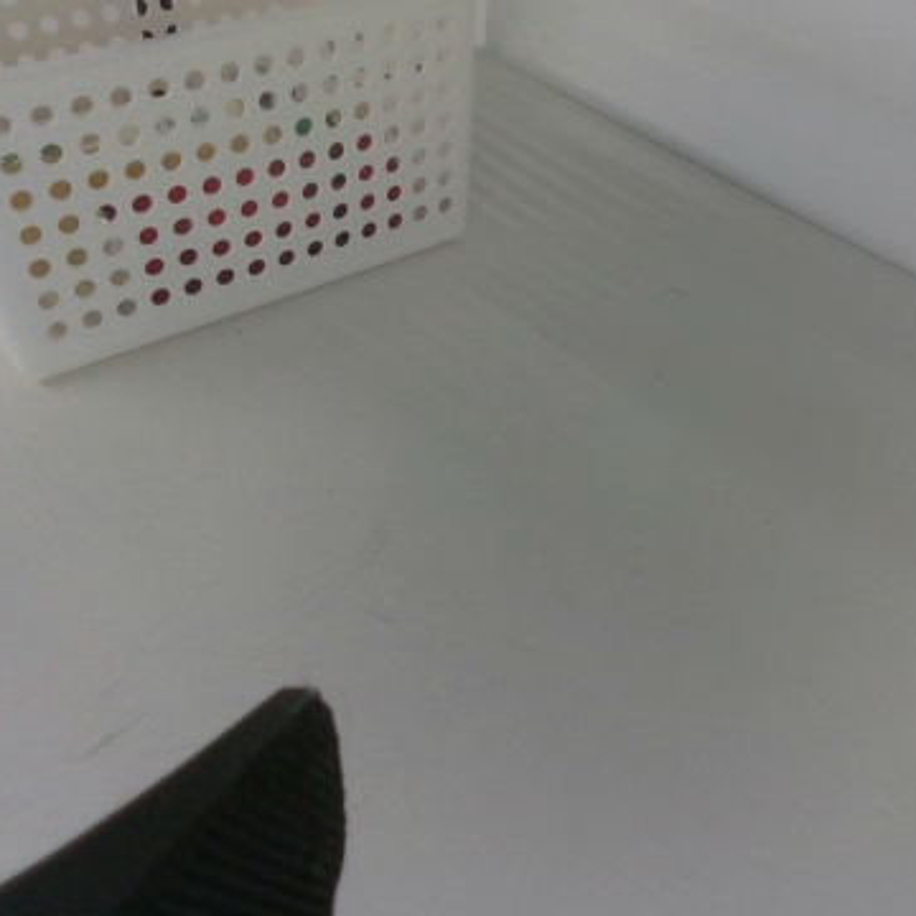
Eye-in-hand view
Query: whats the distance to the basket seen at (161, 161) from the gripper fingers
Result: 45.0 centimeters
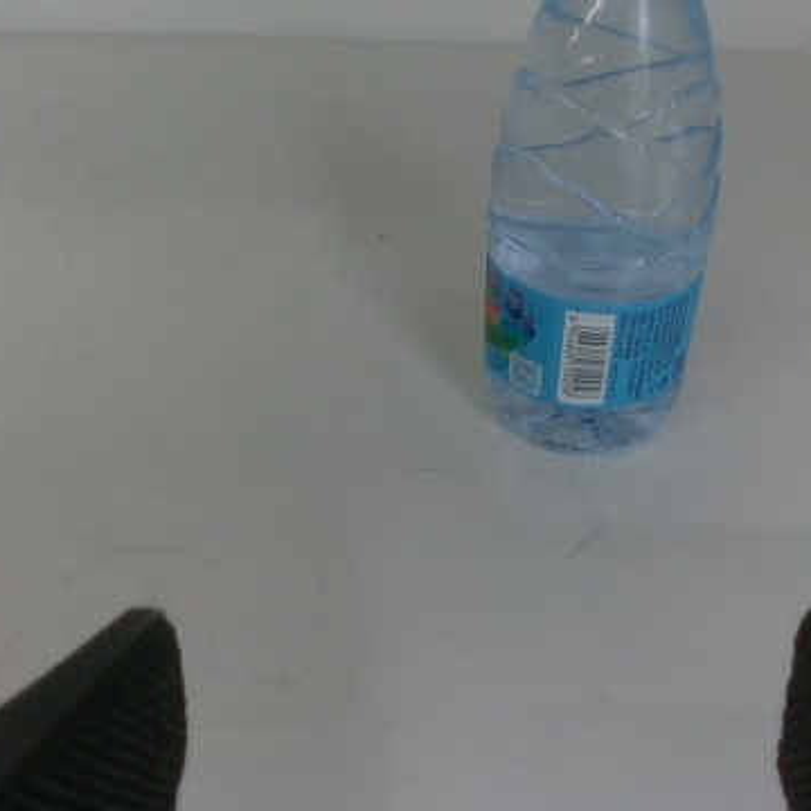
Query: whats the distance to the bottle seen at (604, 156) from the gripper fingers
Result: 16.7 centimeters
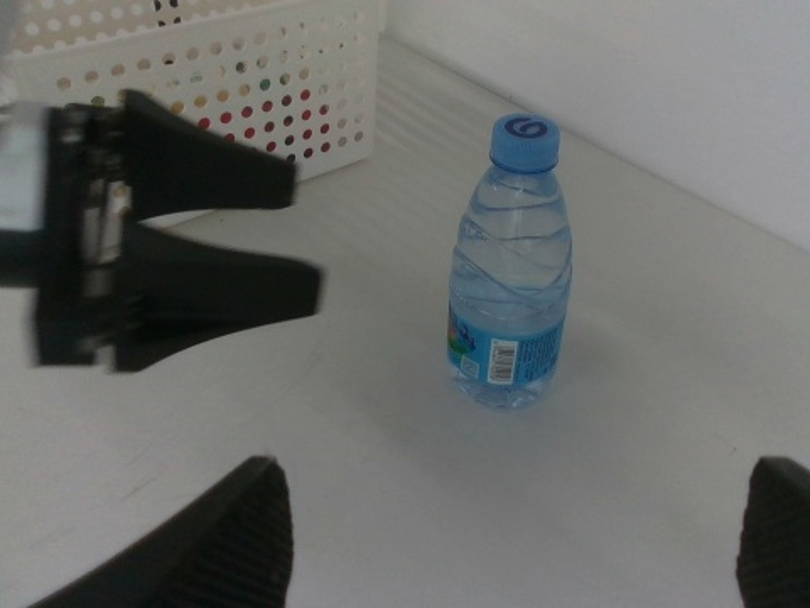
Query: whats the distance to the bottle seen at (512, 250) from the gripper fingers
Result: 25.4 centimeters
